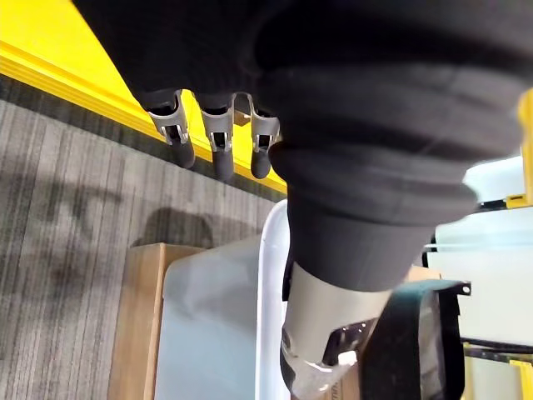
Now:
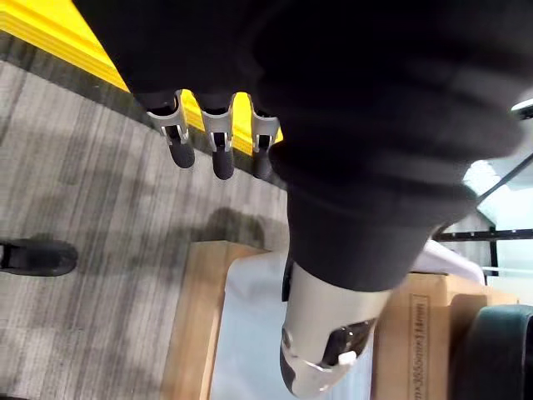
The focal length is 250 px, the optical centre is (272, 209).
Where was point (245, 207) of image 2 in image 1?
[189, 206]
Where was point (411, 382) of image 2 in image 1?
hidden
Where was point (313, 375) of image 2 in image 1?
on the gripper
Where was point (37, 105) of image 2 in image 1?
out of view
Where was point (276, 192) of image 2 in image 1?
[222, 187]
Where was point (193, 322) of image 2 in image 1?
[137, 334]
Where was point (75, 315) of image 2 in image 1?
out of view
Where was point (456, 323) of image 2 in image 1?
hidden
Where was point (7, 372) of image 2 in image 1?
out of view
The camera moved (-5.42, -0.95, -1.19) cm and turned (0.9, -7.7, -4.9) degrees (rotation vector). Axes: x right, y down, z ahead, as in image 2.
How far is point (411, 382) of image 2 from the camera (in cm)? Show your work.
Match in image 1: hidden, so can't triangulate
Depth by eye ≈ 23.0 cm
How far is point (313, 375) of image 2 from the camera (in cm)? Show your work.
Match in image 1: it moves with the camera, so can't triangulate
Depth by eye ≈ 11.2 cm
